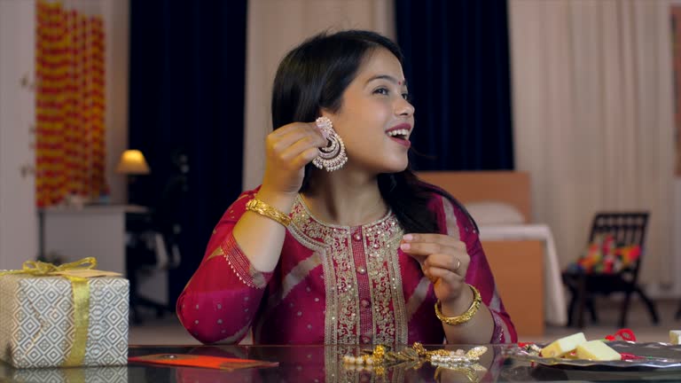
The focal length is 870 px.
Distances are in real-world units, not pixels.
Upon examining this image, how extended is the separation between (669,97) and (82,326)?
19.2 feet

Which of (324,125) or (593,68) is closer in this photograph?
(324,125)

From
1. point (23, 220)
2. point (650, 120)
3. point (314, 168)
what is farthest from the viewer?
point (650, 120)

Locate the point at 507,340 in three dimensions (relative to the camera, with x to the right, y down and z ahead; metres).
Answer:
(0.26, 0.23, 1.32)

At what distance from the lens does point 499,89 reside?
6.19m

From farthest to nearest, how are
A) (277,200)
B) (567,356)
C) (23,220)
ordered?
(23,220)
(277,200)
(567,356)

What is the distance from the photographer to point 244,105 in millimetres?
6273

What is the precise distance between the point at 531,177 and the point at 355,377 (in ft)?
18.0

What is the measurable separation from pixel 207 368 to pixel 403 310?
0.51 metres

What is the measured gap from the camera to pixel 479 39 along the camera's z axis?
620cm

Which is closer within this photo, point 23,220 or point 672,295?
point 23,220

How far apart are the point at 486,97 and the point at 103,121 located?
2806mm

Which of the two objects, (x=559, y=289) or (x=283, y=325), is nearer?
(x=283, y=325)

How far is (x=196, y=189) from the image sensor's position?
20.4 ft

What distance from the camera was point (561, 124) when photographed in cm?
620

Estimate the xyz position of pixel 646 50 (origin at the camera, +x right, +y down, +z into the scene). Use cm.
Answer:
(217, -100, 614)

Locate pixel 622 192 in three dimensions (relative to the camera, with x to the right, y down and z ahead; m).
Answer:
(2.01, 0.01, 6.17)

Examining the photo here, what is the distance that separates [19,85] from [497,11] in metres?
3.34

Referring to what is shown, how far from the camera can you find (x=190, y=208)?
6230 millimetres

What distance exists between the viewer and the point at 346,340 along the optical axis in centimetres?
136

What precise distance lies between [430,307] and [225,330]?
12.9 inches

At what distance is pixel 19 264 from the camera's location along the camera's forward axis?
4.61 m

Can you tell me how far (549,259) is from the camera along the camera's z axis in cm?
471
